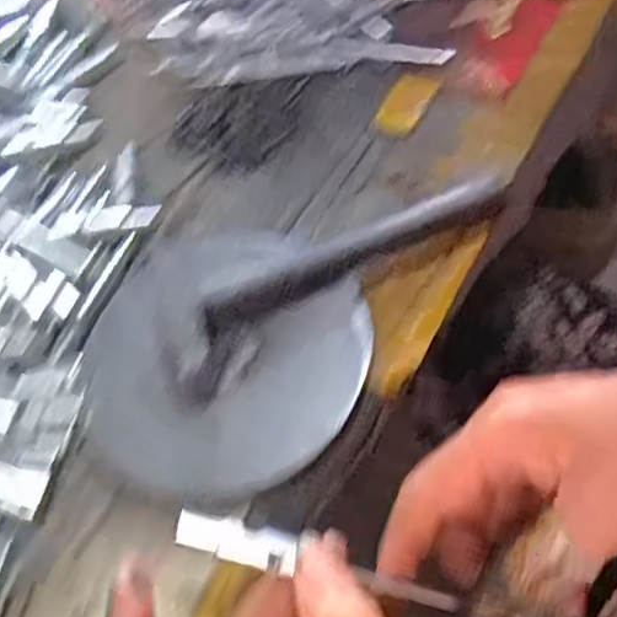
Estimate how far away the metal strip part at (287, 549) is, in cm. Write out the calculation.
Edge pixels: (175, 527), (458, 599)
True size ≈ 10.3 cm
Size in pixels = √((458 - 175)² + (599 - 527)²) = 292 px
Focal length ≈ 710 px
Depth = focal length × true size / size in pixels = 710 × 10.3 / 292 = 25.0 cm
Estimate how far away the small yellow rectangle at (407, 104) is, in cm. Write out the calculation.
Edge pixels: (423, 74), (386, 134)
True size ≈ 4.0 cm
Size in pixels = √((423 - 386)² + (134 - 74)²) = 70 px
Depth = focal length × true size / size in pixels = 710 × 4.0 / 70 = 40.6 cm
